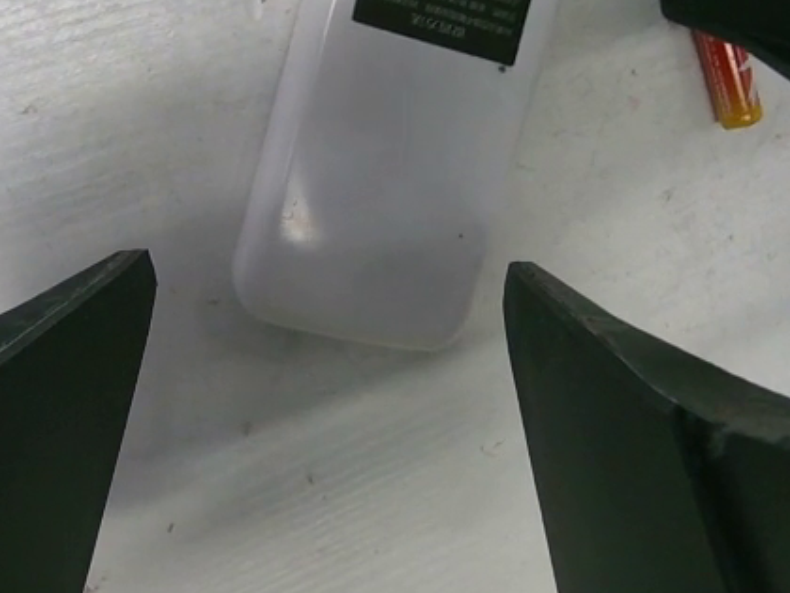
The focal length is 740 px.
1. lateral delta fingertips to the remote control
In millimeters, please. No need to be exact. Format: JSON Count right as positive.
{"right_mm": 13}
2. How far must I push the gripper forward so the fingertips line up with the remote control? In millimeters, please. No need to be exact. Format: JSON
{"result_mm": 32}
